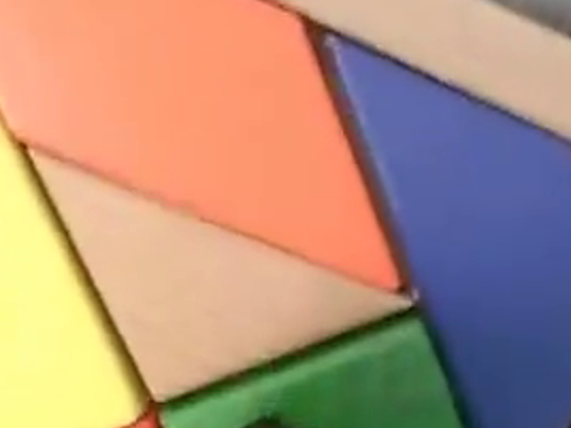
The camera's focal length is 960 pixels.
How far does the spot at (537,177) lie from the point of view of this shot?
12.6 centimetres.

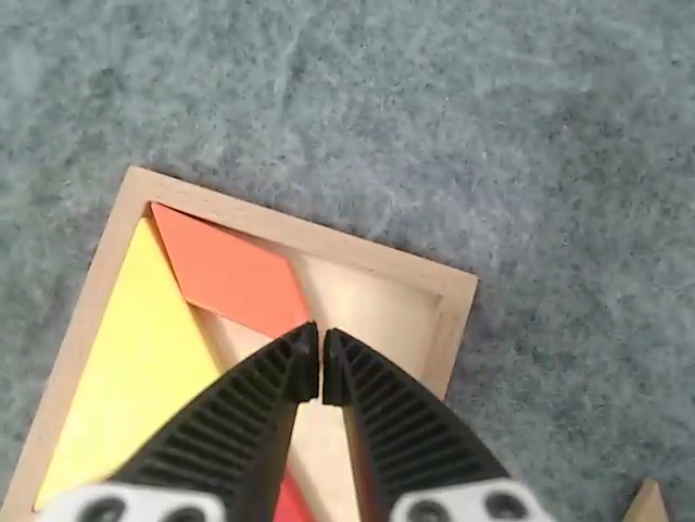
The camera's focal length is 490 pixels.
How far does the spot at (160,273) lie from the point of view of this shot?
16.2 centimetres.

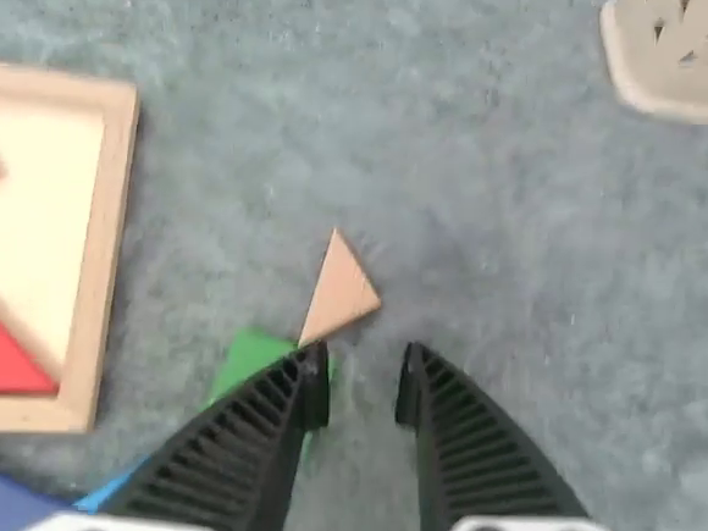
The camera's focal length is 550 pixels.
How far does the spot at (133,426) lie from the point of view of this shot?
18.2 centimetres.

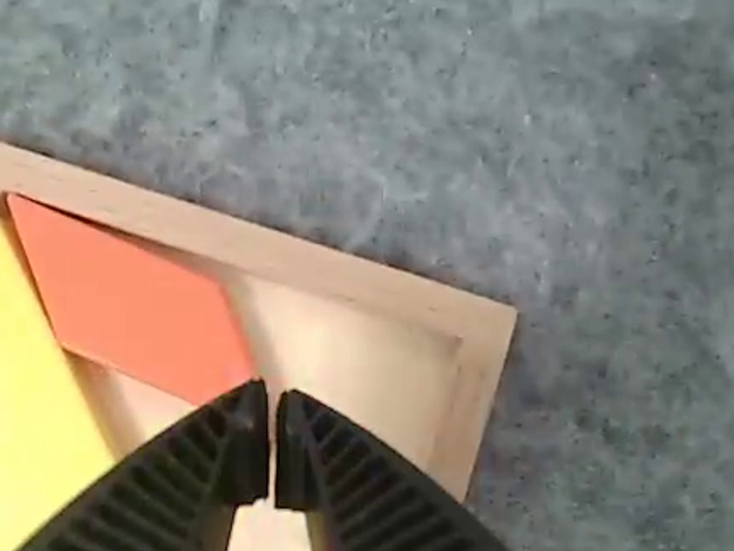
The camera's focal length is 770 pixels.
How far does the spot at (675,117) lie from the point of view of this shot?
18.5 centimetres.

